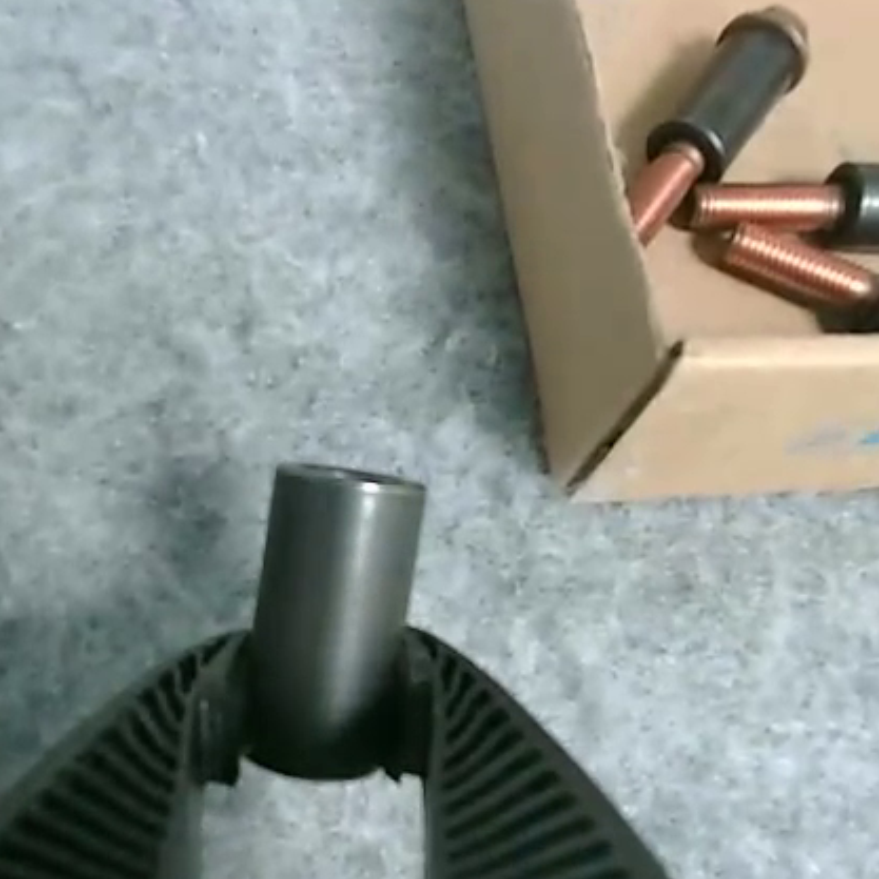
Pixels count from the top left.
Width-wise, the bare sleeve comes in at 1.8 cm.
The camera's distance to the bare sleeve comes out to 11.4 cm.
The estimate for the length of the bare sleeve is 3.8 cm.
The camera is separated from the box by 15.9 cm.
